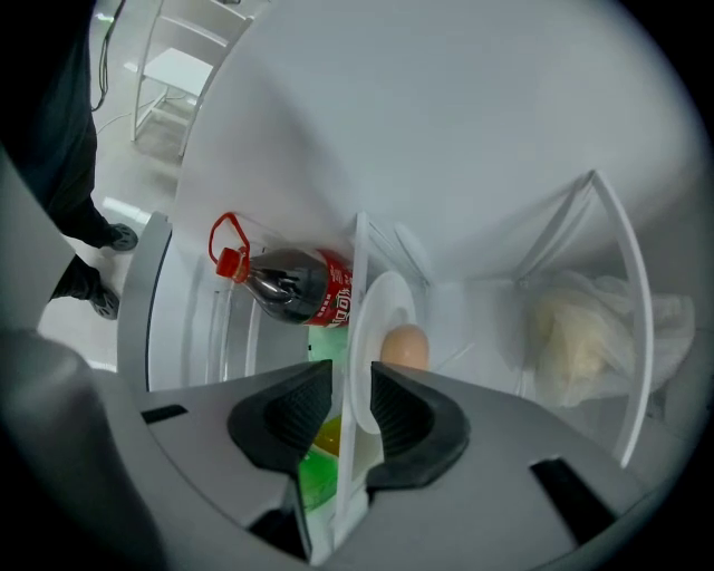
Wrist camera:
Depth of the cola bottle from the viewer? It's 0.175 meters away.
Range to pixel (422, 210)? That's 0.140 meters.
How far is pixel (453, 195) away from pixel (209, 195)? Estimated: 0.222 meters.
